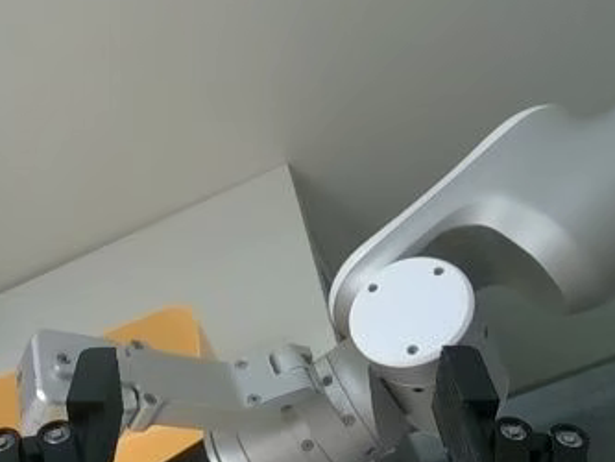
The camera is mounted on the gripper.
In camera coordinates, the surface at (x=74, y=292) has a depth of 94.1 centimetres.
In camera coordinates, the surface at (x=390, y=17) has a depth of 88.8 centimetres.
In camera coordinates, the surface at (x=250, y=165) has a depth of 96.4 centimetres.
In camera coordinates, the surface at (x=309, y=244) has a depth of 82.8 centimetres.
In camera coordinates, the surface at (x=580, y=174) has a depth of 35.3 centimetres.
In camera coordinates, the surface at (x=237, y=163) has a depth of 96.1 centimetres.
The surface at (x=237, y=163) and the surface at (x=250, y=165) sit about 1.7 centimetres from each other.
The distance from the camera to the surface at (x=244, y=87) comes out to 90.3 centimetres.
